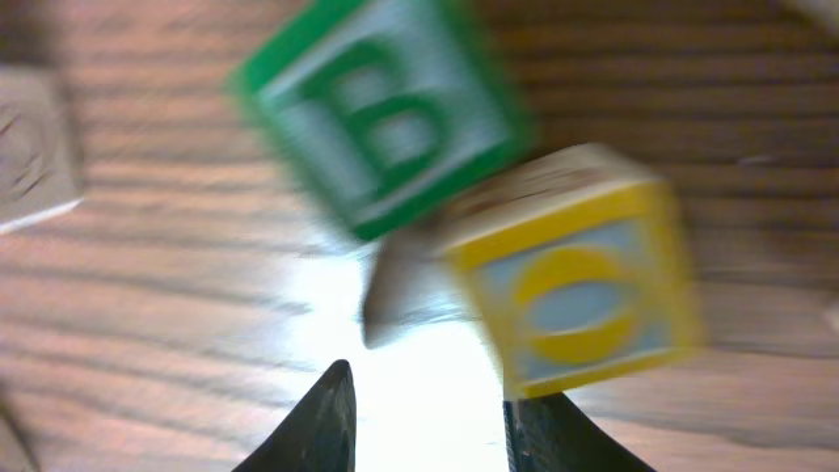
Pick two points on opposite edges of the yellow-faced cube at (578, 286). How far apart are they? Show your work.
Real span ~ 3.9 cm
Endpoints: (537, 161), (609, 377)
Apparent span = sqrt((609 - 537)**2 + (377 - 161)**2) = 228 px
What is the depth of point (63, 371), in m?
0.124
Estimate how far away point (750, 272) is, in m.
0.088
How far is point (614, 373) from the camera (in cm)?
6.6
